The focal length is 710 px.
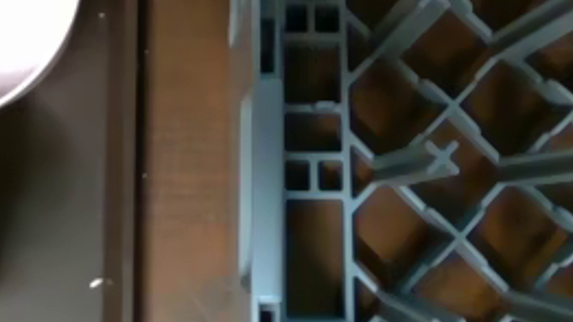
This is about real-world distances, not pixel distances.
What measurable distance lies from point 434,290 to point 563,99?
3.79 inches

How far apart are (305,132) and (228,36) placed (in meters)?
0.056

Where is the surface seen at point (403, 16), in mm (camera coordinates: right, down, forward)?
(44, -55, 268)

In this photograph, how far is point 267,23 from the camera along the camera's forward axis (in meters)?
0.216

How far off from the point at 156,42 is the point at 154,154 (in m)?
0.049

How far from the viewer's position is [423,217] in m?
0.302

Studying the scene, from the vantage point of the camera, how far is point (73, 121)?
0.981ft

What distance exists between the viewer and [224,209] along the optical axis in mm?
303

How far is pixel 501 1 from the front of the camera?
315 mm

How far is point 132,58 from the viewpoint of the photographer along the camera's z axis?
303 millimetres

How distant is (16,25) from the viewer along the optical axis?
0.970 feet

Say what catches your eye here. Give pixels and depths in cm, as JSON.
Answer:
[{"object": "brown serving tray", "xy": [130, 136], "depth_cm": 30.0}]

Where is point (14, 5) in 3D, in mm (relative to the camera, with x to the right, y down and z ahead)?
(-118, -67, 295)

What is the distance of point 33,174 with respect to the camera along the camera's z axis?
0.296 metres

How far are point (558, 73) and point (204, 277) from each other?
0.175 meters
